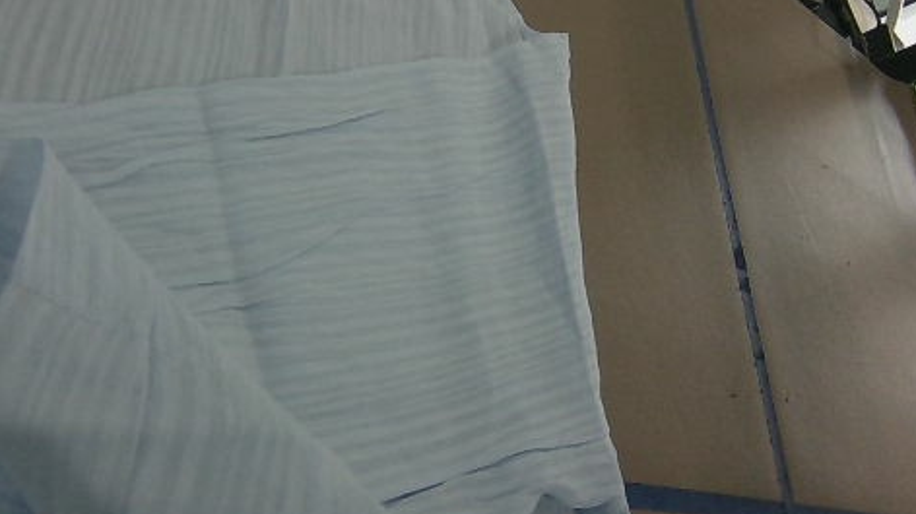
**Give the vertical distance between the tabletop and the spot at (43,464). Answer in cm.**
2.0 cm

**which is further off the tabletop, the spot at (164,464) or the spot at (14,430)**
the spot at (164,464)

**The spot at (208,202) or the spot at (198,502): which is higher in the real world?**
the spot at (198,502)

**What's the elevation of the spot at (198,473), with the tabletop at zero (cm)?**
4.3 cm

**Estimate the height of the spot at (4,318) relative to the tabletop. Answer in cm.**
1.7 cm

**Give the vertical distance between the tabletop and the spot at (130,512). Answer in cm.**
3.2 cm

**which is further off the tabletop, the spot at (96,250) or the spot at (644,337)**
the spot at (96,250)

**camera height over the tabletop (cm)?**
21.3 cm

